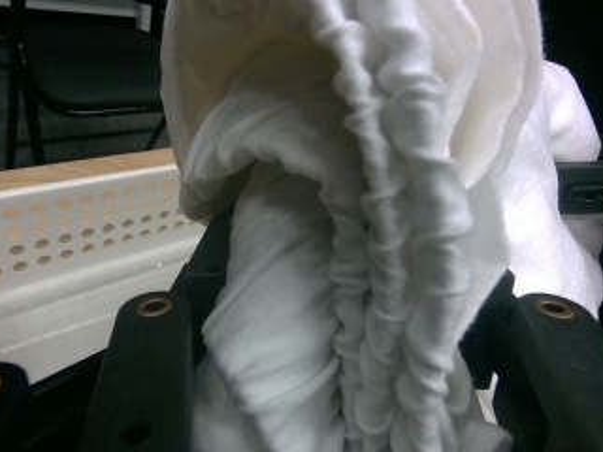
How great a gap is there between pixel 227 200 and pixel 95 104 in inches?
34.16

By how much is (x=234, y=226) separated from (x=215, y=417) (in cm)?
3.5

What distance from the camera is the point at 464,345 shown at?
0.08 meters

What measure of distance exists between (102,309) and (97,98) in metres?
0.68

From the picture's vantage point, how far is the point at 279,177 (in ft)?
0.26

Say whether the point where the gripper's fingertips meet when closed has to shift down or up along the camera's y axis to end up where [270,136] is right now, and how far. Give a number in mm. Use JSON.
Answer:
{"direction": "up", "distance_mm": 23}

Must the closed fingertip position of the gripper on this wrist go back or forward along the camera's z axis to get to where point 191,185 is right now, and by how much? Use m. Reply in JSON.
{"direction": "back", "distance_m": 0.024}

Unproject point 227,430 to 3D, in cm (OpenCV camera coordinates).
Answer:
(-1.3, 3.5, 6.8)

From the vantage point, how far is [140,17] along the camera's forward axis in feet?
4.61

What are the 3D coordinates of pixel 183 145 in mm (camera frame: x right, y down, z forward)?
(-27, -18, 91)

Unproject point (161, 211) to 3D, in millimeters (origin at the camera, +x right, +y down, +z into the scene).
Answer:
(-114, -11, 328)

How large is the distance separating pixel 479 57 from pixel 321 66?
0.02 meters

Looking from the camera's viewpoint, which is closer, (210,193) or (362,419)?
(362,419)

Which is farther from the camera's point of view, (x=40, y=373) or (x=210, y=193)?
(x=40, y=373)

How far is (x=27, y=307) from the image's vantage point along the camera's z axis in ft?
0.91

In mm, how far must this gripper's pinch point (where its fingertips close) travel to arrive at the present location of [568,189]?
134

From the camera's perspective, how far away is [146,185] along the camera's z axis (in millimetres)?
303

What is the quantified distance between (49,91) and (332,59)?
903mm

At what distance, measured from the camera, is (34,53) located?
33.88 inches

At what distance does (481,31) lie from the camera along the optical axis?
6.3 cm

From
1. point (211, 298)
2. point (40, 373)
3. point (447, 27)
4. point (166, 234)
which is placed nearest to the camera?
point (447, 27)

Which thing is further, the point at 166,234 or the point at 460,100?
the point at 166,234

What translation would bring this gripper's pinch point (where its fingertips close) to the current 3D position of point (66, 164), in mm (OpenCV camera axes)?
(-239, -68, 284)

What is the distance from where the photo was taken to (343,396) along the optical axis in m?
0.07

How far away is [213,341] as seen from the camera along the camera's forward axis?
2.82 inches

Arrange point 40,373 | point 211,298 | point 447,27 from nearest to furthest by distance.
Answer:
point 447,27
point 211,298
point 40,373

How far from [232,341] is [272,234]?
2.0cm
